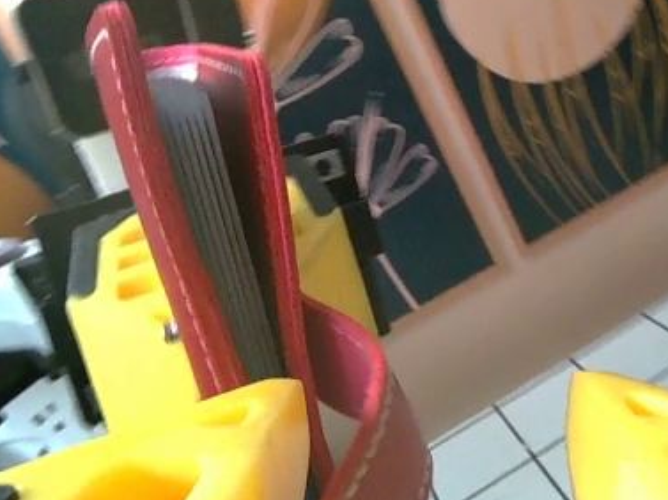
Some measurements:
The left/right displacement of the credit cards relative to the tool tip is 3.2 cm left.
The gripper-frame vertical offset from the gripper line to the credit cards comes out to 1.6 cm up.
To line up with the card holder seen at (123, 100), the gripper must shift left.
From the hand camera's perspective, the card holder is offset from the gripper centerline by 3.7 cm up.
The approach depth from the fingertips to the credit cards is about 1.8 cm.
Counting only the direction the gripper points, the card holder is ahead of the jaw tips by 1.8 cm.
